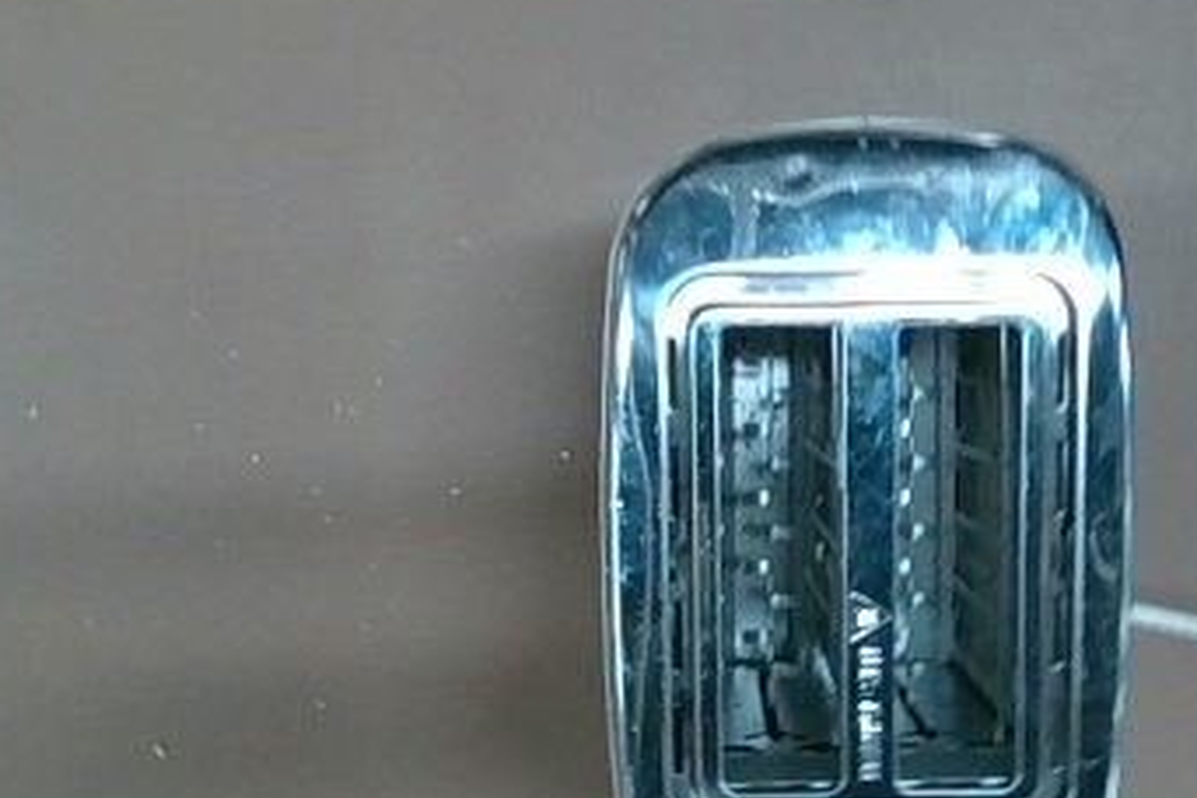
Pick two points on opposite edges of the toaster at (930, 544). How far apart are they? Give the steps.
Actual span ≈ 15.3 cm
Edges: (603, 544), (1128, 544)
Span in the image = 1128 − 603 = 525 px
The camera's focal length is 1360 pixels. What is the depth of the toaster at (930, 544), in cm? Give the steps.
Depth = focal length × actual span ÷ span in the image = 1360 × 15.3 ÷ 525 = 39.6 cm
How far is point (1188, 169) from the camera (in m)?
0.559
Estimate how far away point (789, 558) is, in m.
0.478
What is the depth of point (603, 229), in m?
0.562
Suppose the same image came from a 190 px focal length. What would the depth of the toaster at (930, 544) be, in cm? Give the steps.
Depth = focal length × actual span ÷ span in the image = 190 × 15.3 ÷ 525 = 5.5 cm
